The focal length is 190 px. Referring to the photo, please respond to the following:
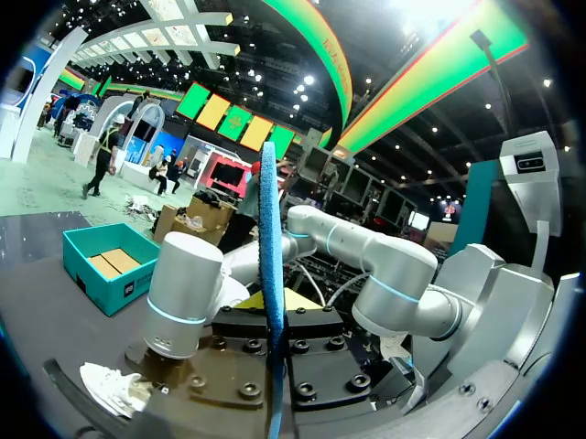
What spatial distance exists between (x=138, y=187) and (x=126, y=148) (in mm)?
1375

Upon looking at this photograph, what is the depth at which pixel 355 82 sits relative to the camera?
13.830 ft

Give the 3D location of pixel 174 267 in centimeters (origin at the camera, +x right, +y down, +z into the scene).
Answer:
(-14.4, 6.3, 21.5)

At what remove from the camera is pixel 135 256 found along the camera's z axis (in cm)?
67.7

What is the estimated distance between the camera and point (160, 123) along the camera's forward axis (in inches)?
185.84

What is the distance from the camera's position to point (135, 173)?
407.7cm

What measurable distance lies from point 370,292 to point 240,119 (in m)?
7.589

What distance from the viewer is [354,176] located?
2266 millimetres

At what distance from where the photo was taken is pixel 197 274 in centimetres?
22.7

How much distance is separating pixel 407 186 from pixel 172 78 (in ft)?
35.419

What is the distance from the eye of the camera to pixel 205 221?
9.631ft

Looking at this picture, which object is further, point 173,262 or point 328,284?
point 328,284

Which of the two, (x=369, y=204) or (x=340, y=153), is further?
(x=340, y=153)

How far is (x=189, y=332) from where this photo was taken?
21.7 cm

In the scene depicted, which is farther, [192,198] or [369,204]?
[192,198]

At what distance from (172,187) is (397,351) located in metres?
6.239

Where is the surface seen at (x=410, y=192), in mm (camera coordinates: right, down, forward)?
(5073, -1067, 6672)

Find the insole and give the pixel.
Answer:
(270, 238)
